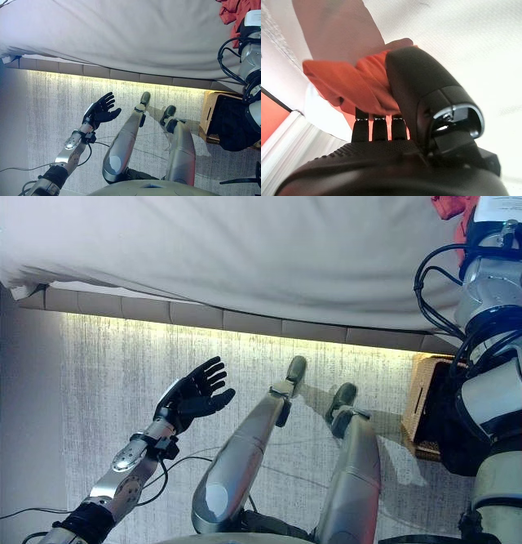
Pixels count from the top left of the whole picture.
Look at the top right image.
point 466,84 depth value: 16.9 centimeters
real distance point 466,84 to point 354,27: 17.1 centimeters
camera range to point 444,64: 15.9 centimeters
